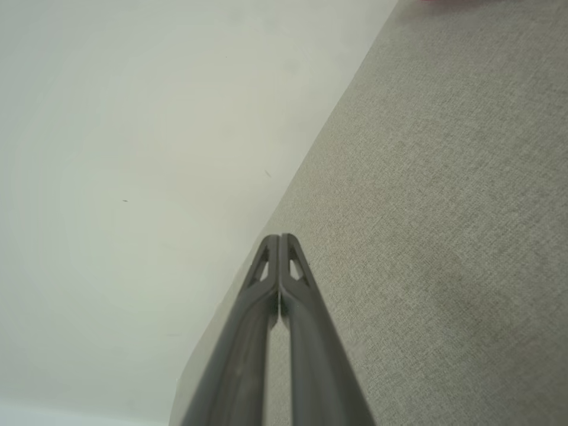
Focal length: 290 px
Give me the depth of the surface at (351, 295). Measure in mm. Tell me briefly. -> Approximately 225 mm.
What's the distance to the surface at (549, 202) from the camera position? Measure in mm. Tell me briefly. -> That's 130 mm.
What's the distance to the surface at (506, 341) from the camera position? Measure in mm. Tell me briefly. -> About 131 mm.
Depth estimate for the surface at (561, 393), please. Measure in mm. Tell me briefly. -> About 109 mm from the camera.
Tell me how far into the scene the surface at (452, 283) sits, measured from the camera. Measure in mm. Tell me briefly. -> Roughly 160 mm from the viewpoint.
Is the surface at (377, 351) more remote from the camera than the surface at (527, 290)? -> yes
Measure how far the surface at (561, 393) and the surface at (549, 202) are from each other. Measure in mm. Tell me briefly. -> It's about 81 mm.
